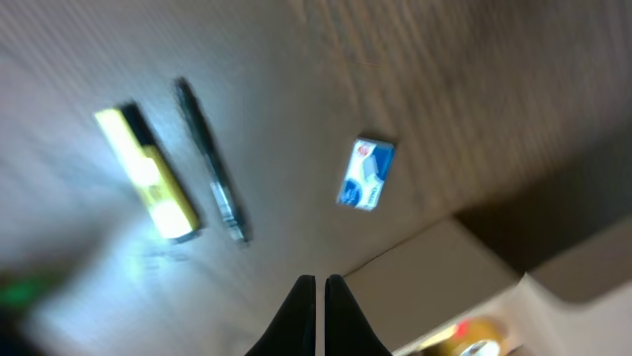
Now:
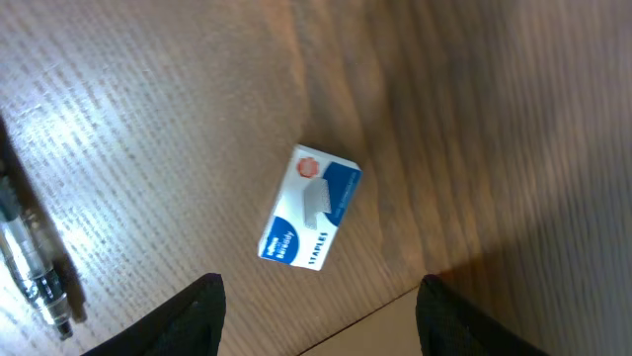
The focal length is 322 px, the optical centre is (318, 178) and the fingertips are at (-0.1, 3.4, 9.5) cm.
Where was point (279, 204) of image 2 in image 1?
[349, 171]
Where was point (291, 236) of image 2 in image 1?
[357, 189]
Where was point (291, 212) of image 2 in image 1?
[356, 175]
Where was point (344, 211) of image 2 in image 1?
[386, 172]
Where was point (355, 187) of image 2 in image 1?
[392, 159]
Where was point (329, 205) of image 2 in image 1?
[377, 170]
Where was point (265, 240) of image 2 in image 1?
[341, 193]
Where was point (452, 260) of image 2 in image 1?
[464, 201]
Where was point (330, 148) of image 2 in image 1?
[376, 137]
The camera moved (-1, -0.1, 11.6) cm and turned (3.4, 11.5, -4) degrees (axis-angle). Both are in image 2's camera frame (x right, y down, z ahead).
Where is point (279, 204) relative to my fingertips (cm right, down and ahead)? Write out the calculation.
Match in image 1: (349, 171)
Lens distortion: small, but the parallax is too slight for a reliable depth
Estimated depth: about 13.7 cm
Right of the camera = (x - centre x) * depth / focal length = (279 - 318) * 13.7 / 322 = -1.7 cm
Down from the camera = (y - centre y) * depth / focal length = (204 - 178) * 13.7 / 322 = 1.1 cm
Offset = (right, down, depth) - fingertips = (-1.7, 1.1, 13.7) - (-0.1, 3.4, 9.5) = (-1.6, -2.3, 4.2) cm
Would closing now pinch that exact spot? no
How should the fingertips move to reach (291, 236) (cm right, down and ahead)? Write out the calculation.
Match in image 1: (357, 189)
Lens distortion: small
Without the rotation = (357, 189) rotated by (-3.4, -11.5, 4) degrees = (291, 209)
Disparity in y = 209 - 236 = -27 px
Pixels from centre = 209 - 178 = 31 px
Depth = (focal length * move down - pixels from centre * move ahead) / disparity = (322 * (-0.1) - 31 * 11.6) / (-27) = (-32.2 - 359.6) / (-27) = -391.8 / (-27) = 14.5 cm
Right of the camera = (x - centre x) * depth / focal length = (291 - 318) * 14.5 / 322 = -1.2 cm
Down from the camera = (y - centre y) * depth / focal length = (236 - 178) * 14.5 / 322 = 2.6 cm
Offset = (right, down, depth) - fingertips = (-1.2, 2.6, 14.5) - (-0.1, 3.4, 9.5) = (-1.1, -0.8, 5.0) cm
Would closing now pinch that exact spot? no
